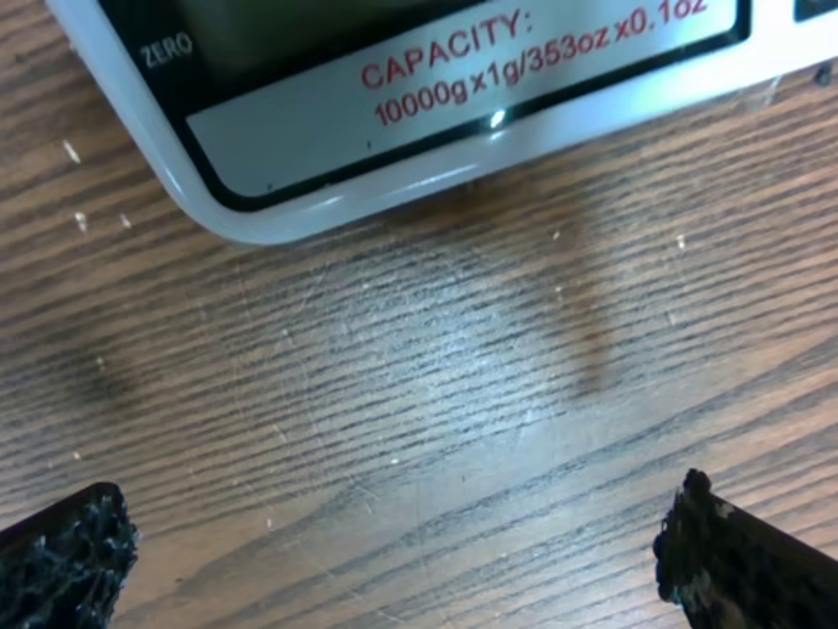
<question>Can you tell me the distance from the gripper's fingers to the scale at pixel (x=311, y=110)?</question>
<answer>0.065 m</answer>
